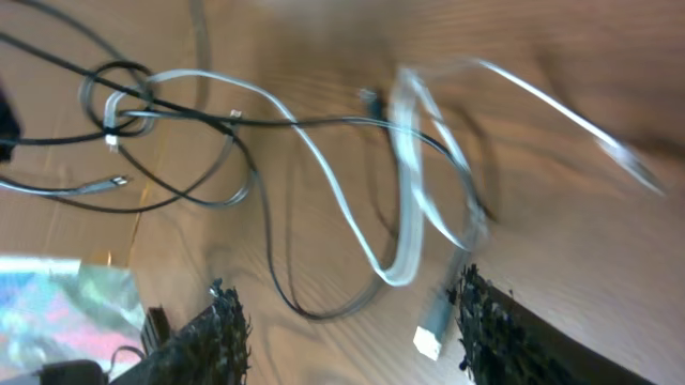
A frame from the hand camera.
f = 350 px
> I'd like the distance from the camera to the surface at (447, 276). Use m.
0.23 m
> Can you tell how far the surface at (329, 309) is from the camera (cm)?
31 cm
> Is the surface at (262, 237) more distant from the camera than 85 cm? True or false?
false
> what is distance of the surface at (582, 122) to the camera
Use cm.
19 cm
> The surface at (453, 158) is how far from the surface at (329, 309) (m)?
0.17 m
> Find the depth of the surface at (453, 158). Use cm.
24 cm
